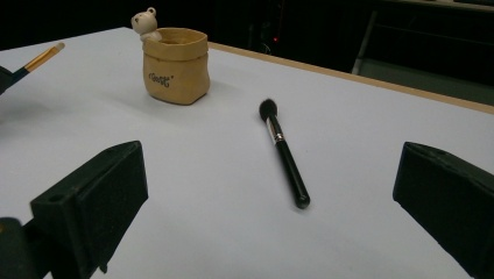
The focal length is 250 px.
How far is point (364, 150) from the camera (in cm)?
25.8
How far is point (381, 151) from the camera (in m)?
0.26
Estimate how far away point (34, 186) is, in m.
0.20
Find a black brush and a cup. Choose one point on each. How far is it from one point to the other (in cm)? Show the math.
Black brush: pixel (286, 154), depth ≈ 22.8 cm
Cup: pixel (175, 64), depth ≈ 28.9 cm
Gap across the image ≈ 15.3 cm
Depth gap = 28.9 − 22.8 = 6.1 cm
Distance = √(gap across the image² + depth gap²) = √(15.3² + 6.1²) = 16.5 cm
